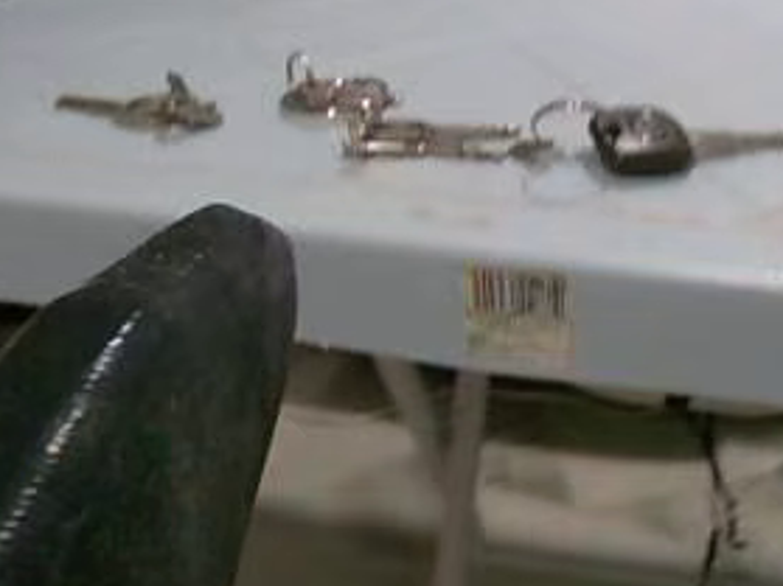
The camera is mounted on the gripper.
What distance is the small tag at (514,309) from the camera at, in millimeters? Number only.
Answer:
349
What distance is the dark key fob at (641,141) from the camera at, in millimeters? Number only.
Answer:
401
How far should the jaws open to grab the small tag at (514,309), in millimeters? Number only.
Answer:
32
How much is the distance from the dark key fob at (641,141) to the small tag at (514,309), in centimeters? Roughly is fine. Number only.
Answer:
9
